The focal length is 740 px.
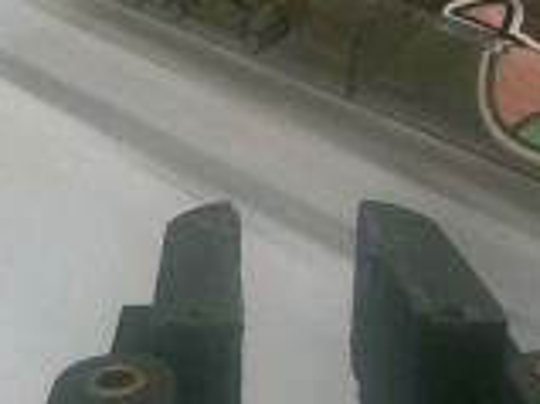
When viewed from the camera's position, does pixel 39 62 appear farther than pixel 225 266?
Yes

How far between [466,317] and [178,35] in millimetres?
225

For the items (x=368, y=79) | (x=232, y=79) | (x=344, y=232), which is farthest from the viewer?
(x=232, y=79)

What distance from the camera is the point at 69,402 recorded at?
69 mm

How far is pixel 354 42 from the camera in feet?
0.596

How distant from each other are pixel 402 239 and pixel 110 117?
167 millimetres

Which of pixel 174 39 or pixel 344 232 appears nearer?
pixel 344 232

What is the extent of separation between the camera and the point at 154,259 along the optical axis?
0.639ft

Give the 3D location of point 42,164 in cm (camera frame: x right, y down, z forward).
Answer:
(-6.8, -1.1, 22.0)

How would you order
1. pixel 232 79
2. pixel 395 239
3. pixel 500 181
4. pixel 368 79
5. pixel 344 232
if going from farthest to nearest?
pixel 232 79
pixel 500 181
pixel 344 232
pixel 368 79
pixel 395 239

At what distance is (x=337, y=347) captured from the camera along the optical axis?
178mm

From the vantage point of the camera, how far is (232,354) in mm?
77

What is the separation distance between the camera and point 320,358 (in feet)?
0.575

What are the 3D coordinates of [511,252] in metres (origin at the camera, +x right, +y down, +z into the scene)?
(0.066, 0.014, 0.206)

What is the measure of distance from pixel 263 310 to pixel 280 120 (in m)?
0.080

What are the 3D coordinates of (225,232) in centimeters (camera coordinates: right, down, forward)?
(-0.6, 0.4, 9.9)

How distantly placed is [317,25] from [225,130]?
0.205 feet

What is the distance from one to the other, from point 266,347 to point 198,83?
11.2 cm

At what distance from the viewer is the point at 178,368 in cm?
7.7

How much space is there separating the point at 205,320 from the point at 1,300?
120 mm

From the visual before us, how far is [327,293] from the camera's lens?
19.1 centimetres

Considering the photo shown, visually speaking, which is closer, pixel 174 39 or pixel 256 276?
pixel 256 276

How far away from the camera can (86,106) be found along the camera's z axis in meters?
0.242
